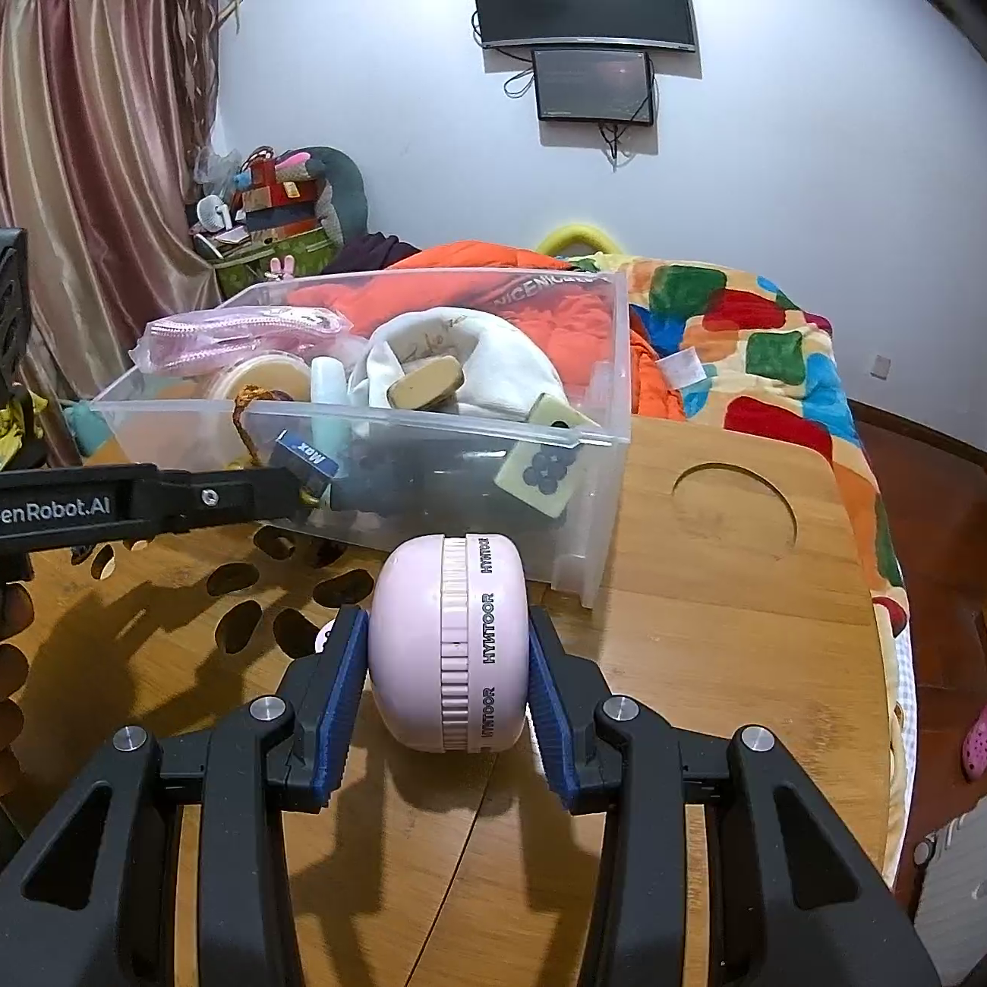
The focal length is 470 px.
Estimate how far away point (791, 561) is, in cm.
16.8
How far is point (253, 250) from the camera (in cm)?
152.1
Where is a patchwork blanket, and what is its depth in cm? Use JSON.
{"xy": [773, 382], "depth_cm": 51.4}
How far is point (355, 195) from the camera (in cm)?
157.8
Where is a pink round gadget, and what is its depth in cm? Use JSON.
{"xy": [448, 611], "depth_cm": 10.1}
